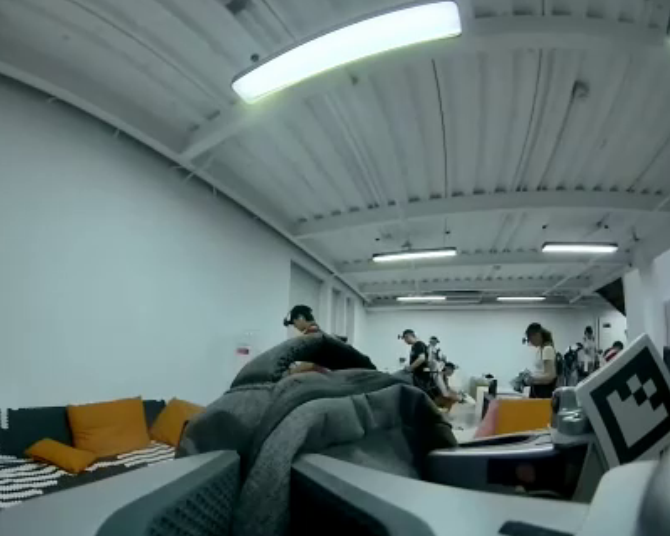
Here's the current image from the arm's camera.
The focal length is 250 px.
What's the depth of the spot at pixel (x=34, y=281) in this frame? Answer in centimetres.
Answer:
Around 95.4 centimetres.
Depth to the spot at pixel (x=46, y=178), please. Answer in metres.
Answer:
Around 1.112 metres.
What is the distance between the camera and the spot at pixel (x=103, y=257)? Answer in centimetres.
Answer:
Around 148.2 centimetres.
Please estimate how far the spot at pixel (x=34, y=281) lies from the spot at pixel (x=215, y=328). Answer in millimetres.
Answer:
Around 1821 millimetres.
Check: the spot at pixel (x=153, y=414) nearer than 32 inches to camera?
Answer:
No.
